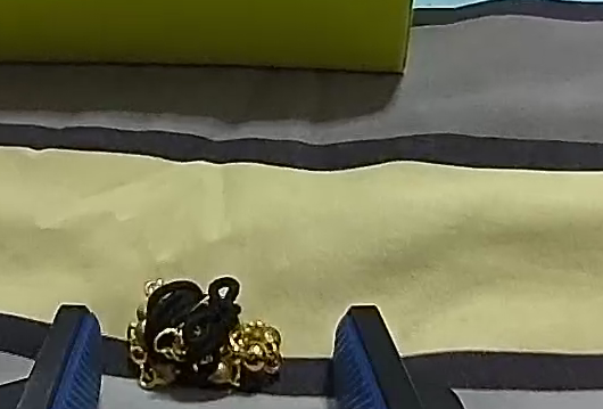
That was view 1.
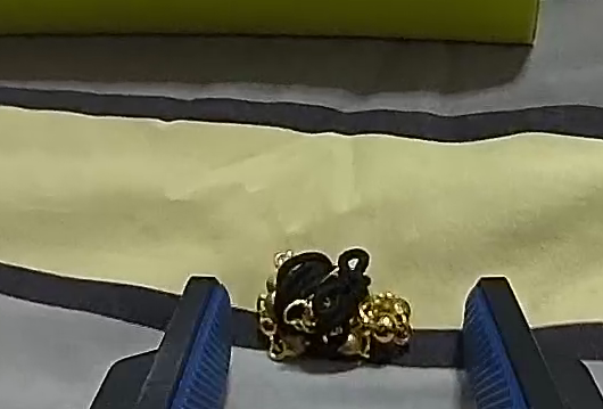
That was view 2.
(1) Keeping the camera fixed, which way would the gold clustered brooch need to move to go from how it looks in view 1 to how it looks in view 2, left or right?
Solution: right
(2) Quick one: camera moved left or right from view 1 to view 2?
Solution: left
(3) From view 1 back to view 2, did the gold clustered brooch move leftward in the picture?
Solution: no
